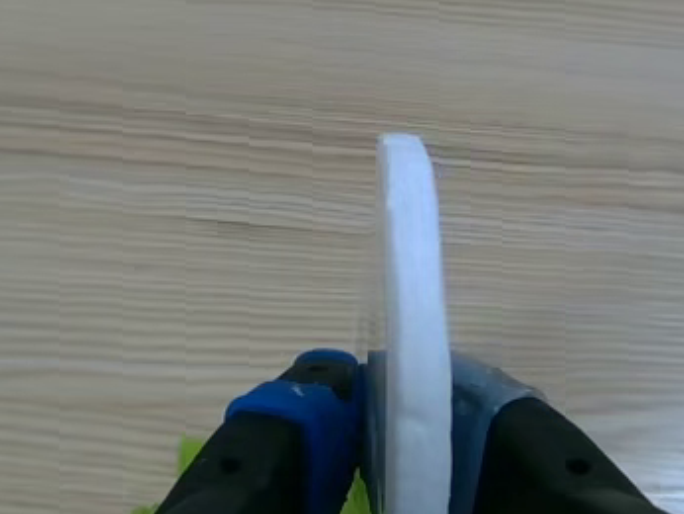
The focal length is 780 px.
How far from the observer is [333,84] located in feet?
0.849

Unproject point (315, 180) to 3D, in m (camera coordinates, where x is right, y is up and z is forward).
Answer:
(-0.008, 0.022, 0.230)

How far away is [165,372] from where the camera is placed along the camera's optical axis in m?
0.185

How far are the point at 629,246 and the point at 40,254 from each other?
0.535ft

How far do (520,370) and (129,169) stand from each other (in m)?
0.123

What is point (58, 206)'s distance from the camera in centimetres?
21.5

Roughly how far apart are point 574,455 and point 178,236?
5.22 inches

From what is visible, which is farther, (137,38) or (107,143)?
(137,38)

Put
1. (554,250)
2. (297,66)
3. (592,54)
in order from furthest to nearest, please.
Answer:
1. (592,54)
2. (297,66)
3. (554,250)

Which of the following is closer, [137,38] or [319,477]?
[319,477]

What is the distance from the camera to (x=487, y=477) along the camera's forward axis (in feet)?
0.398

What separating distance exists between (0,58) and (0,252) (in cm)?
8.0

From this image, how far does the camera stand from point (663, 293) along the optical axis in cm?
21.6

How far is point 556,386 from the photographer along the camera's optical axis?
19.3 centimetres

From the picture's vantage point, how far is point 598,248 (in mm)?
224

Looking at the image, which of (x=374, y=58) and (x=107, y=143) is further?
(x=374, y=58)

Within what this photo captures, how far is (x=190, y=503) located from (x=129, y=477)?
7.8cm

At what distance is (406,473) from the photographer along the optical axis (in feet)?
0.334

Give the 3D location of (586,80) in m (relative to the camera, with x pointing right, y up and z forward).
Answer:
(0.082, 0.059, 0.273)

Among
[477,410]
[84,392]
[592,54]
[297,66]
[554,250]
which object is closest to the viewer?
[477,410]

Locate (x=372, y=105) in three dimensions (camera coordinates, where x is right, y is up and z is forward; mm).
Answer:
(9, 47, 254)

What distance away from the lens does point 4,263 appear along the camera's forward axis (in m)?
0.201

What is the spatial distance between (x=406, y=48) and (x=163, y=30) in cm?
8.2
